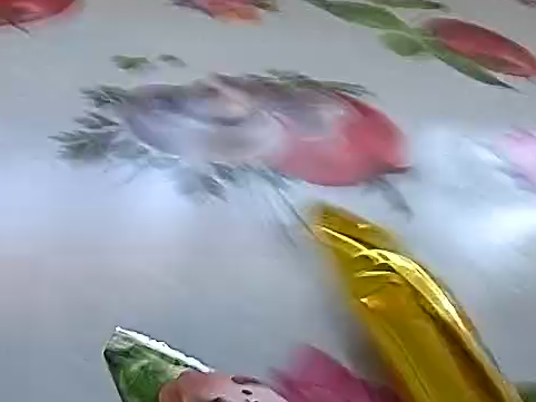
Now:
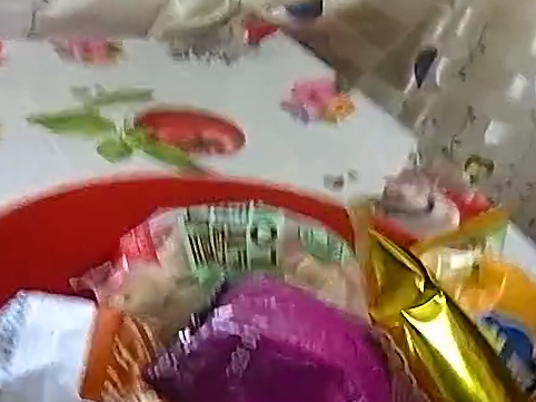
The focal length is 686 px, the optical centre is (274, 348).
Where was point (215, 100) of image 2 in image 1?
out of view
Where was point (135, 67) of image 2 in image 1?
out of view
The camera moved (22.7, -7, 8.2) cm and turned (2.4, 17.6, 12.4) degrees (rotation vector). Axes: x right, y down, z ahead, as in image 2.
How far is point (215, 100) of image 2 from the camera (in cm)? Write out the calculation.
Same point in image 1: out of view, so can't triangulate
Depth ≈ 44.1 cm
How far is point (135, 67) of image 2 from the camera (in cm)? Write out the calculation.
Same point in image 1: out of view, so can't triangulate
Depth ≈ 45.2 cm
